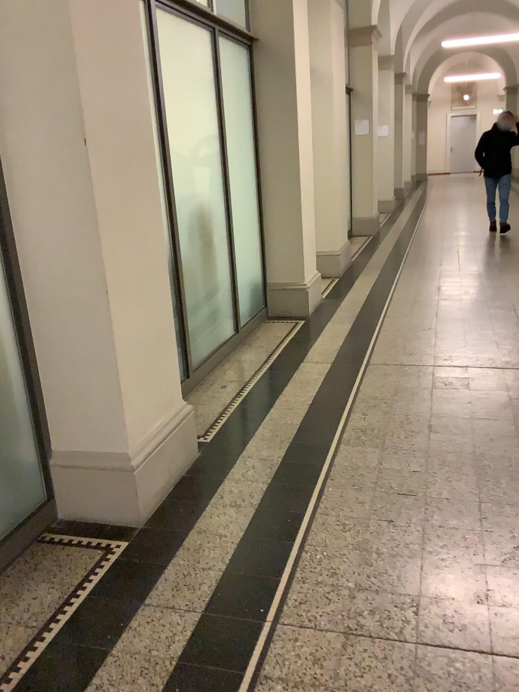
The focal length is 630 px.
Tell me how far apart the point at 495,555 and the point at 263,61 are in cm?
413

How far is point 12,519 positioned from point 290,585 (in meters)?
1.03

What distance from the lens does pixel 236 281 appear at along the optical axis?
469 cm

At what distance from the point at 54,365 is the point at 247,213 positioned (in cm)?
284

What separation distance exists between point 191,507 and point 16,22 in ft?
5.98

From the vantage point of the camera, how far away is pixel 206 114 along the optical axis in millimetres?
3978

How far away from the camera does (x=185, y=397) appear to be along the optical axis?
11.5 ft

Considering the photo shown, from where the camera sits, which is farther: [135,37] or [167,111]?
[167,111]

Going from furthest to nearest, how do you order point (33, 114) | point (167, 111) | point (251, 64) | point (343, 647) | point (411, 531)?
point (251, 64) > point (167, 111) > point (411, 531) > point (33, 114) > point (343, 647)

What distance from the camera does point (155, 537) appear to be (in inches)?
92.5

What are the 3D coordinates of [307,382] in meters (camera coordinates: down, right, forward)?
(0.22, 0.29, 3.80)

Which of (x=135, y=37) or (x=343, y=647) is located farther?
(x=135, y=37)

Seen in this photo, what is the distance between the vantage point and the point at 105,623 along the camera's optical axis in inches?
75.8

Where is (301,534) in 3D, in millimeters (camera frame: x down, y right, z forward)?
(685, 153, 2300)

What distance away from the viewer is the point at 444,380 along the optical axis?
12.1 feet

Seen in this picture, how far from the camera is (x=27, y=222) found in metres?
2.21

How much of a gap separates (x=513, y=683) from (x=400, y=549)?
24.1 inches

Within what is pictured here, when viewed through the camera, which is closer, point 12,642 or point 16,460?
point 12,642

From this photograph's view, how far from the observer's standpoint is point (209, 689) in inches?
65.5

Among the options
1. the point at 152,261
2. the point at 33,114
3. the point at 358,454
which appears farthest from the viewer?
the point at 358,454

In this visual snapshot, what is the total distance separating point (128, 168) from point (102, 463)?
1111 mm

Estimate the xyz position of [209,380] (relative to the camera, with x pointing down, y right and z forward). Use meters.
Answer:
(0.21, -0.31, 3.87)

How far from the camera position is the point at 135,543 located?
2323 mm
